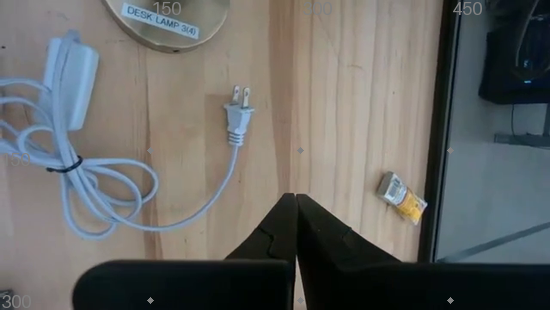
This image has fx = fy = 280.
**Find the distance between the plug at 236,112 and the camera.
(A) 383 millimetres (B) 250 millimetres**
B

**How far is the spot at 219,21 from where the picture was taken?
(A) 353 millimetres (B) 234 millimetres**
B

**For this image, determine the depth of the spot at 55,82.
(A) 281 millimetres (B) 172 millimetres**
B

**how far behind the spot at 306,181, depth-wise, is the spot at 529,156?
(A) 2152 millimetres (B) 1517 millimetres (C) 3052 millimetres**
A

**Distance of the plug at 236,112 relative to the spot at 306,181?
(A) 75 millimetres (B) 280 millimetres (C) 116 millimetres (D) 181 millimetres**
C

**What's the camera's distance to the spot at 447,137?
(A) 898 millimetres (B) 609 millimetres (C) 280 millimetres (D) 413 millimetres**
D

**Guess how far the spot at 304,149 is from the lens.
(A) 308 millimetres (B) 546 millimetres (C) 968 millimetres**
A

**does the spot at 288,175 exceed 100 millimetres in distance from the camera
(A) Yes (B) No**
A

